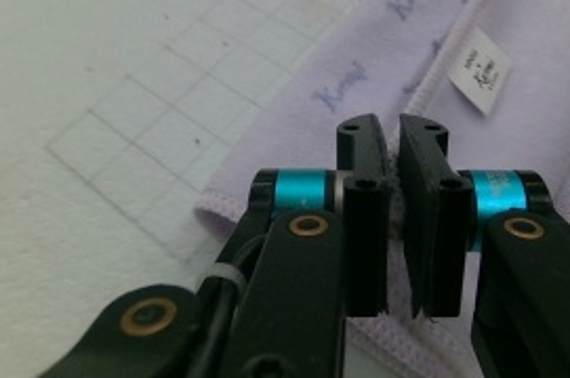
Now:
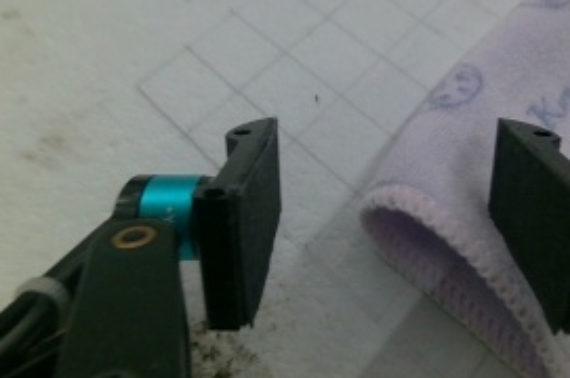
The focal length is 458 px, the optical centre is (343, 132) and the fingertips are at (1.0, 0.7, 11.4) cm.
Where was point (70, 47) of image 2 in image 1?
out of view
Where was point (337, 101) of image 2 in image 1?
[214, 142]
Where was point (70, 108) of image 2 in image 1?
out of view
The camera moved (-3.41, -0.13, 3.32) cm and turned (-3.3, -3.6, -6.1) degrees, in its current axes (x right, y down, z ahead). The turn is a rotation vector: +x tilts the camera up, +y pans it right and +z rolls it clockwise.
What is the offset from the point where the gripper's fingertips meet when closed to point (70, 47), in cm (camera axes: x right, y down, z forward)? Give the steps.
Same point in image 1: out of view, so can't triangulate
Depth by eye ≈ 14.2 cm
Right of the camera = (x − centre x) × depth / focal length = (70 − 343) × 14.2 / 458 = -8.5 cm
Down from the camera = (y − centre y) × depth / focal length = (47 − 132) × 14.2 / 458 = -2.6 cm
From the fingertips = (right, down, depth) − fingertips = (-8.5, -2.6, 14.2) − (1.0, 0.7, 11.4) = (-9.5, -3.3, 2.8) cm
Between the fingers? no
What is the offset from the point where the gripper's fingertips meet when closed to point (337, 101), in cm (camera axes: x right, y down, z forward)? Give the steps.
Same point in image 1: (214, 142)
Lens distortion: small
Without the rotation = (214, 142) rotated by (3.3, 3.6, 6.1) degrees = (245, 104)
Disparity in x = 245 − 337 = -92 px
Pixels from centre = 245 − 343 = -98 px
Depth = (focal length × move right − pixels from centre × move ahead) / disparity = (458 × (-3.41) − (-98) × 3.32) / (-92) = (-1561.78 − (-325.36)) / (-92) = -1236.42 / (-92) = 13.4 cm
Right of the camera = (x − centre x) × depth / focal length = (337 − 343) × 13.4 / 458 = -0.2 cm
Down from the camera = (y − centre y) × depth / focal length = (101 − 132) × 13.4 / 458 = -0.9 cm
From the fingertips = (right, down, depth) − fingertips = (-0.2, -0.9, 13.4) − (1.0, 0.7, 11.4) = (-1.2, -1.6, 2.0) cm
Between the fingers? no
